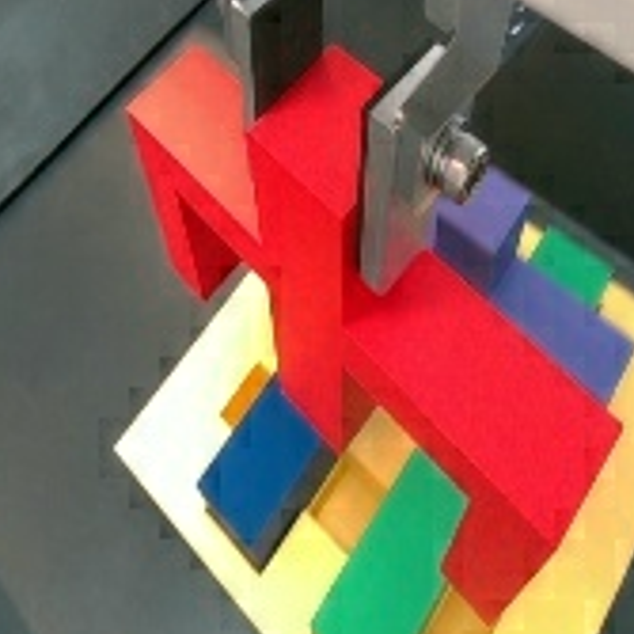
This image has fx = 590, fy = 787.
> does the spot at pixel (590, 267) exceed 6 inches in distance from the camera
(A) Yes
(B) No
(A)
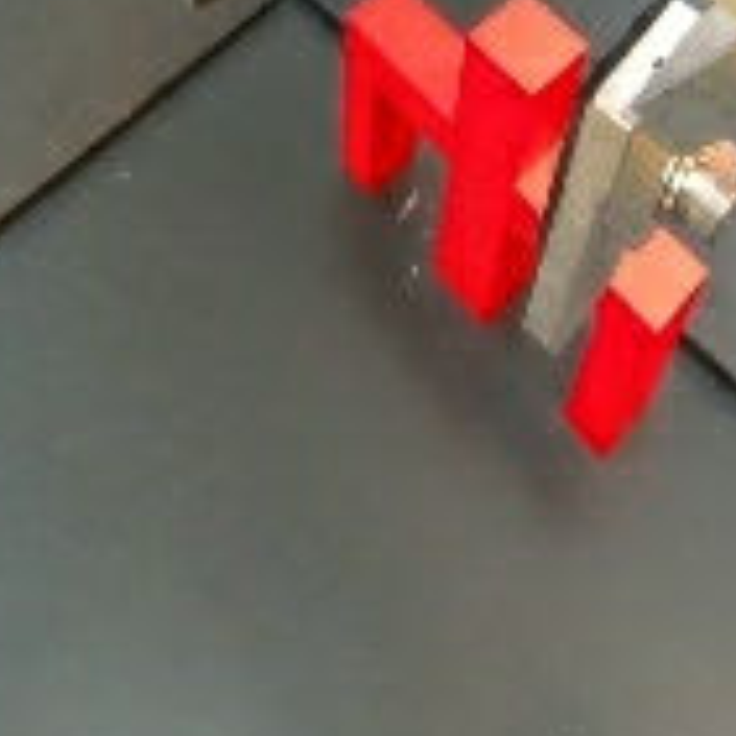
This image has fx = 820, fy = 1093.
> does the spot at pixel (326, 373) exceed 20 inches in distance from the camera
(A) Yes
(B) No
(B)
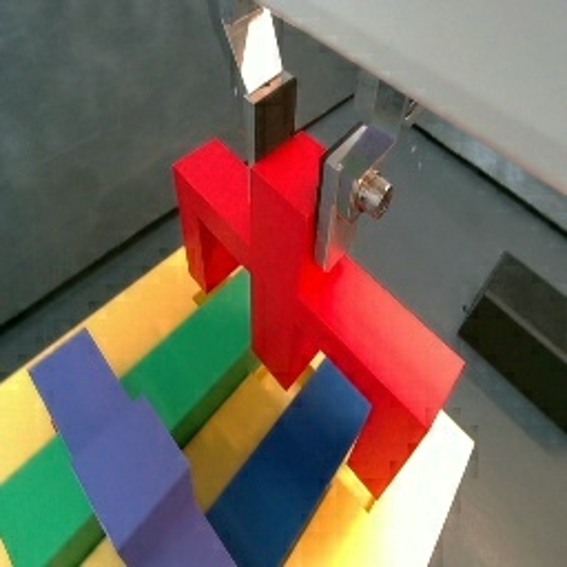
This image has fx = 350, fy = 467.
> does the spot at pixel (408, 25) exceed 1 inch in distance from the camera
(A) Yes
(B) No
(A)
